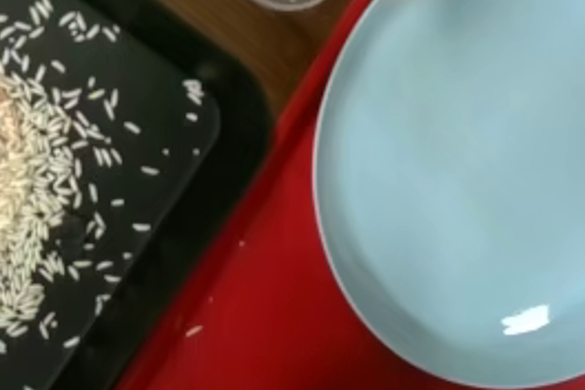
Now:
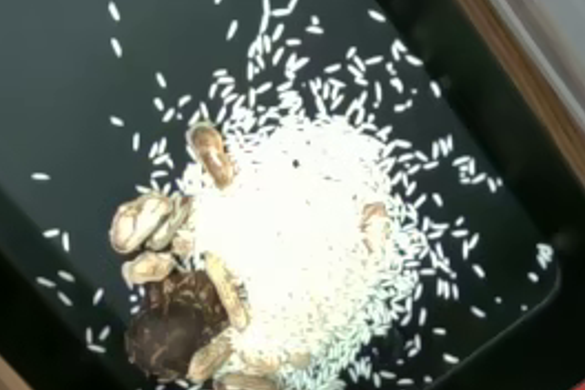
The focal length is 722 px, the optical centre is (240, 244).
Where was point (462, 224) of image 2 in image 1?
[95, 85]
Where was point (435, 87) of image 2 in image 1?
out of view
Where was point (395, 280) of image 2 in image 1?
[48, 163]
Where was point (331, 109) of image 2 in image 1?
out of view
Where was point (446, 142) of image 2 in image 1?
[43, 4]
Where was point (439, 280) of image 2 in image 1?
[95, 149]
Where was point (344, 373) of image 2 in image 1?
[36, 276]
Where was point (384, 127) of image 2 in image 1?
out of view
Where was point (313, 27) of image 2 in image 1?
out of view
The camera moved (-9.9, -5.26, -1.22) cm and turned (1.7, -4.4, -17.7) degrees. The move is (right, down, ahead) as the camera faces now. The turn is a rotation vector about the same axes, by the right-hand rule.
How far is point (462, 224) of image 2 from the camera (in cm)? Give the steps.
In image 1: (95, 85)
Lens distortion: small
Without the rotation = (95, 85) rotated by (-1.7, 4.4, 17.7) degrees = (203, 81)
Shift in x = 203 - 462 = -259 px
Pixels from centre = 203 - 240 = -37 px
Depth = (focal length * move right - pixels from centre * move ahead) / shift = (722 * (-9.9) - (-37) * (-1.22)) / (-259) = (-7147.8 - 45.14) / (-259) = -7192.94 / (-259) = 27.8 cm
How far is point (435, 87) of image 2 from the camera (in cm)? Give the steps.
In image 1: out of view, so can't triangulate
Depth ≈ 26.4 cm
